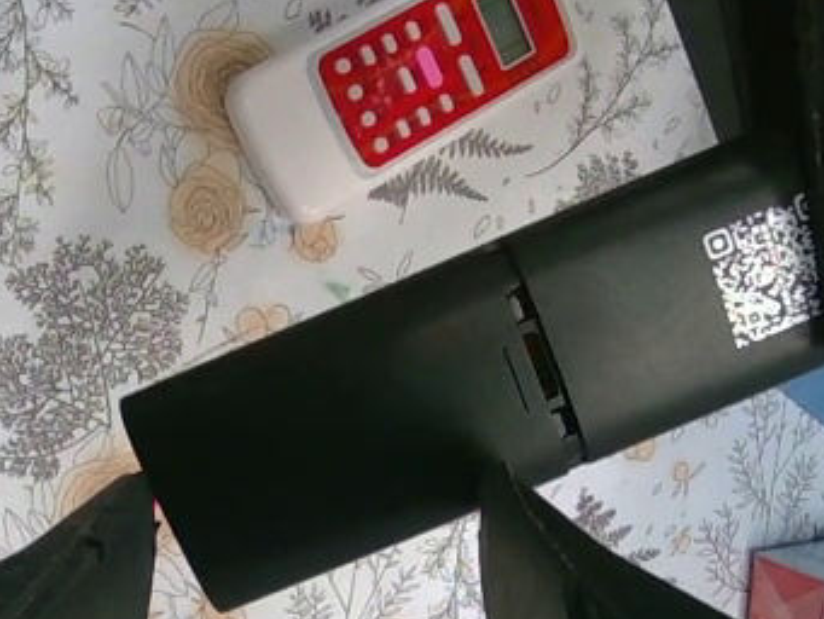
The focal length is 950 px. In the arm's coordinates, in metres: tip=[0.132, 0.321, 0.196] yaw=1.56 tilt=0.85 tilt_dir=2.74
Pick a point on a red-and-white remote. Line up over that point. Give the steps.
Red-and-white remote: at (339, 112)
Spot straight below the gripper: (318, 493)
Offset right in the image ≈ 0.073 m
Offset up in the image ≈ 0.087 m
Image right, in the arm's axes = (cos(yaw), sin(yaw)) = (cos(1.56), sin(1.56)) = (0.011, 1.000)
Image up, in the arm's axes = (-sin(yaw), cos(yaw)) = (-1.000, 0.011)
Move = offset right × image right + offset up × image up = 0.073 × (0.011, 1.000) + 0.087 × (-1.000, 0.011) = (-0.086, 0.074) m
Goal = tip + move = (0.132, 0.321) + (-0.086, 0.074) = (0.046, 0.395) m
Distance to move = √((-0.086)² + 0.074²) = 0.113 m
Lined up to begin with (within 0.02 m)? 0.113 ≥ 0.02, so no
